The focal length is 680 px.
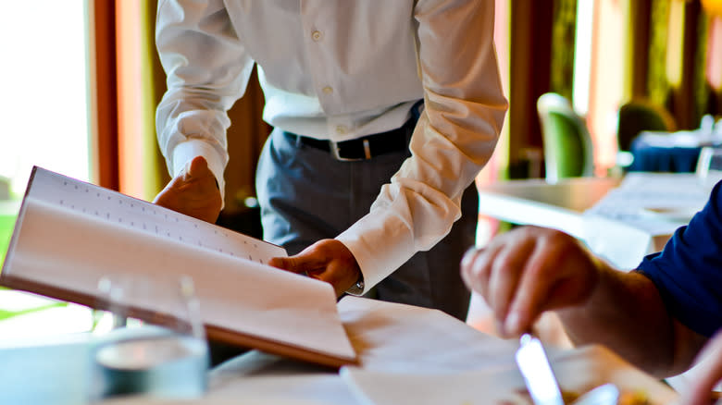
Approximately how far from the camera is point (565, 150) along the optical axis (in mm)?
3873

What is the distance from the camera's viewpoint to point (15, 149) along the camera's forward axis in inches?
109

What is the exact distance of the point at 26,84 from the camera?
2.77 meters

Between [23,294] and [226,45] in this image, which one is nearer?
[226,45]

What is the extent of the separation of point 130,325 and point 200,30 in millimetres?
872

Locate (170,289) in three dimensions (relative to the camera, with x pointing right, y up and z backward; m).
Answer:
(-0.13, -0.06, -0.47)

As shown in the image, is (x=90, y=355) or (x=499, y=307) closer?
(x=90, y=355)

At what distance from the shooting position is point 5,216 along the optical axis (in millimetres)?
2805

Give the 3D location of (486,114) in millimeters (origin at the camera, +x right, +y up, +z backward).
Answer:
(208, 147, -1124)

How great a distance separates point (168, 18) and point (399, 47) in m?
0.45

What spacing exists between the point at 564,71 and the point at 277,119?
487cm

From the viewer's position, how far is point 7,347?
67cm

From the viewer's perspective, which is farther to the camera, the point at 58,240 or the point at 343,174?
the point at 343,174

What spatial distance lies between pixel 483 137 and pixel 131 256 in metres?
0.67

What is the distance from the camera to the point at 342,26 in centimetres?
120

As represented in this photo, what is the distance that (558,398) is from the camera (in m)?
0.52

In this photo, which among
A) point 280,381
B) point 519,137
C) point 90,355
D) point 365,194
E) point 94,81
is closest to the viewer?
point 90,355

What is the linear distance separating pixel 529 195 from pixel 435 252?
0.58 metres

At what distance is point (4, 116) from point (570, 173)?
289 cm

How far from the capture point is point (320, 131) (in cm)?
133

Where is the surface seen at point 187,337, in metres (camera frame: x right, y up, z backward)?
(-0.12, -0.09, -0.46)

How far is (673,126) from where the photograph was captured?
16.8ft

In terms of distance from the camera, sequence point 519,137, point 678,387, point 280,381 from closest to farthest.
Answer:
point 280,381 < point 678,387 < point 519,137
